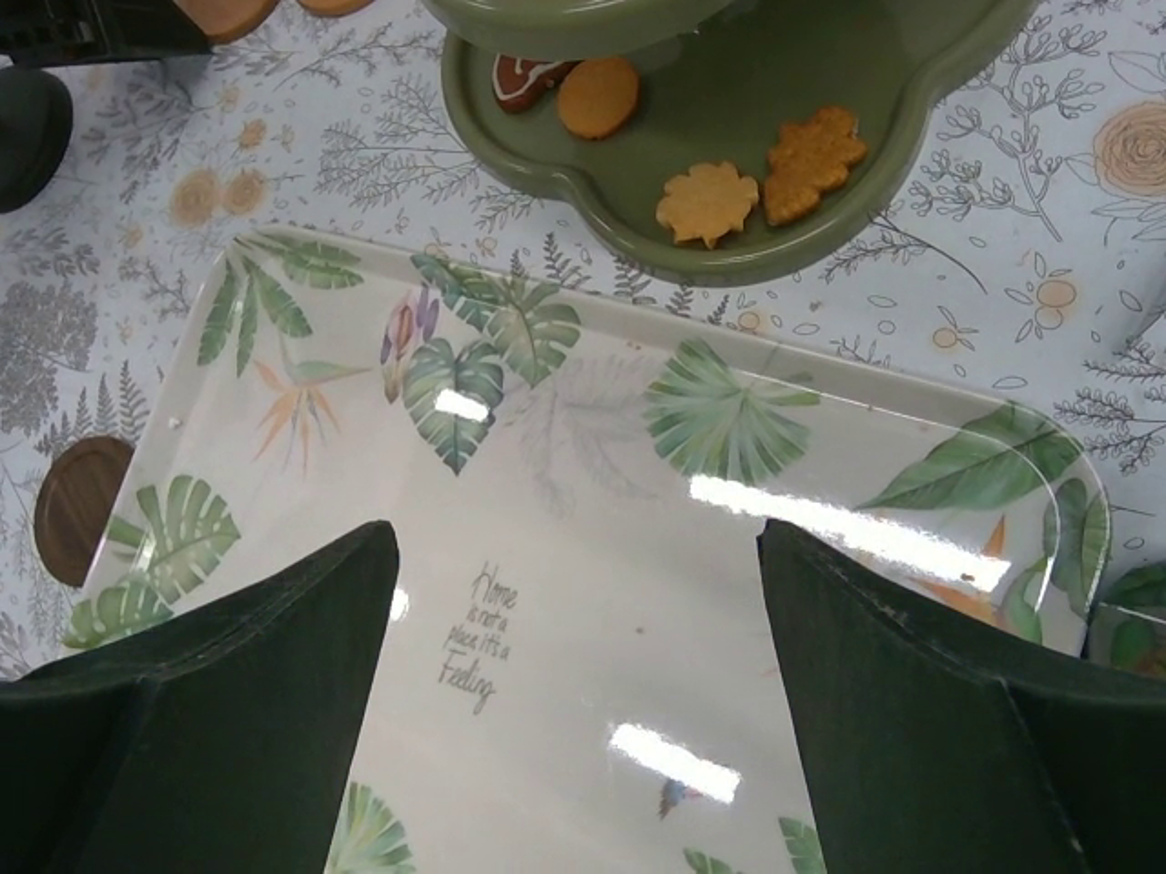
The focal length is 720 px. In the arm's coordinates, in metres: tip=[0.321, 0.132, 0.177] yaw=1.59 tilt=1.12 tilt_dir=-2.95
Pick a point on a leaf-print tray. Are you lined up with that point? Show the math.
Leaf-print tray: at (576, 459)
Spot straight below the gripper: (711, 571)
Offset right in the image ≈ -0.059 m
Offset up in the image ≈ 0.049 m
Image right, in the arm's axes = (cos(yaw), sin(yaw)) = (cos(1.59), sin(1.59)) = (-0.019, 1.000)
Image up, in the arm's axes = (-sin(yaw), cos(yaw)) = (-1.000, -0.019)
Move = offset right × image right + offset up × image up = -0.059 × (-0.019, 1.000) + 0.049 × (-1.000, -0.019) = (-0.048, -0.060) m
Target = tip + move = (0.321, 0.132) + (-0.048, -0.060) = (0.273, 0.072) m
Length of the move = √((-0.048)² + (-0.060)²) = 0.077 m
Lined up (within 0.02 m)? 0.077 ≥ 0.02, so no
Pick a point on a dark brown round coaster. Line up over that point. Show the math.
Dark brown round coaster: at (82, 481)
Spot straight below the gripper: (711, 571)
Offset right in the image ≈ -0.376 m
Offset up in the image ≈ 0.056 m
Image right, in the arm's axes = (cos(yaw), sin(yaw)) = (cos(1.59), sin(1.59)) = (-0.019, 1.000)
Image up, in the arm's axes = (-sin(yaw), cos(yaw)) = (-1.000, -0.019)
Move = offset right × image right + offset up × image up = -0.376 × (-0.019, 1.000) + 0.056 × (-1.000, -0.019) = (-0.049, -0.377) m
Target = tip + move = (0.321, 0.132) + (-0.049, -0.377) = (0.272, -0.245) m
Length of the move = √((-0.049)² + (-0.377)²) = 0.380 m
Lined up already (within 0.02 m)? 0.380 ≥ 0.02, so no
